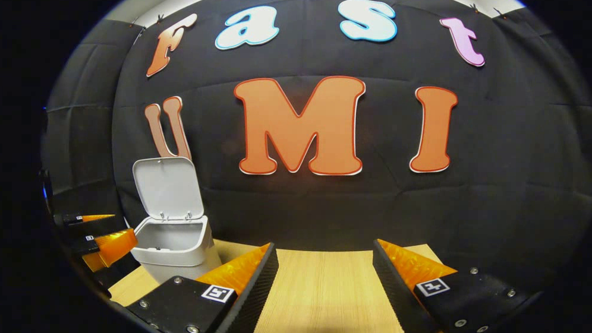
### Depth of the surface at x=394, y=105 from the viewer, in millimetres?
461 millimetres

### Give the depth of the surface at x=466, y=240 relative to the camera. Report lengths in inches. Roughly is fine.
22 inches

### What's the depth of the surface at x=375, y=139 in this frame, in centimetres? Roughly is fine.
50 centimetres

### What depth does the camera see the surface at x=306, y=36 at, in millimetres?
436 millimetres

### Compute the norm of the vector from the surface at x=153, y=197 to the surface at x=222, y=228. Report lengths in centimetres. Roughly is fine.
33 centimetres

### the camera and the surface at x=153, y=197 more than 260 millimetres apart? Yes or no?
yes

